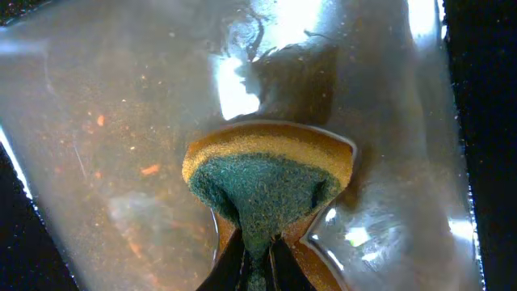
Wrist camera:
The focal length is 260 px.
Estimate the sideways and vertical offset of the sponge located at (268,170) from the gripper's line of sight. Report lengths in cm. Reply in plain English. Lining up the fingers on the sponge means moving them 0.4 cm right and 3.1 cm up.
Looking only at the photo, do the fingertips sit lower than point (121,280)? No.
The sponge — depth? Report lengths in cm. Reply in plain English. The depth at the sponge is 8.0 cm.
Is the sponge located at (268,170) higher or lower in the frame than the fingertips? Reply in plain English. The sponge located at (268,170) is higher in the frame.
